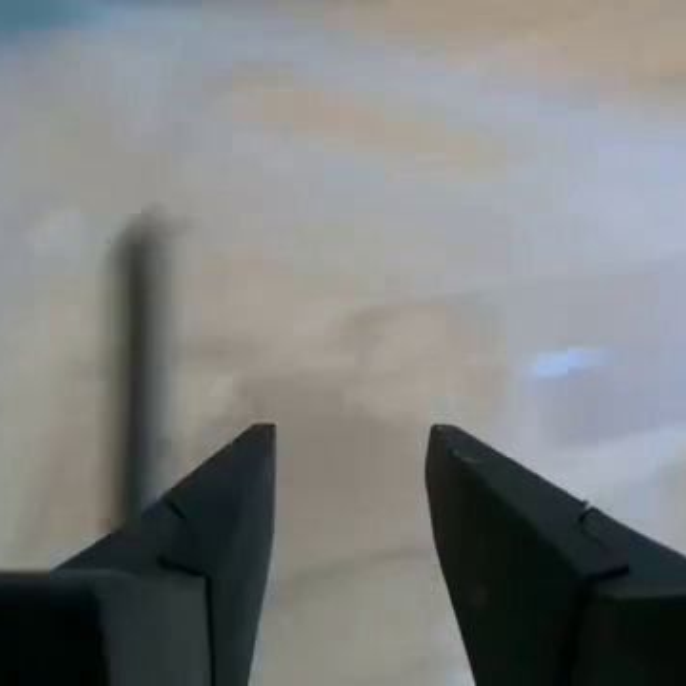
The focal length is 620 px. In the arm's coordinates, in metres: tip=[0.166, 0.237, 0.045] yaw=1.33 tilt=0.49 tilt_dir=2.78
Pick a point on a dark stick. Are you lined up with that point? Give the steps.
Dark stick: pixel (138, 363)
Going straight down, the gripper lands at: (325, 450)
Error right in the image ≈ -0.049 m
Error up in the image ≈ 0.022 m
Image right, in the arm's axes = (cos(yaw), sin(yaw)) = (cos(1.33), sin(1.33)) = (0.238, 0.971)
Image up, in the arm's axes = (-sin(yaw), cos(yaw)) = (-0.971, 0.238)
Move = error right × image right + error up × image up = -0.049 × (0.238, 0.971) + 0.022 × (-0.971, 0.238) = (-0.033, -0.042) m
Target = tip + move = (0.166, 0.237) + (-0.033, -0.042) = (0.133, 0.195) m
Distance to move = √((-0.033)² + (-0.042)²) = 0.053 m
Lined up (within 0.02 m)? 0.053 ≥ 0.02, so no
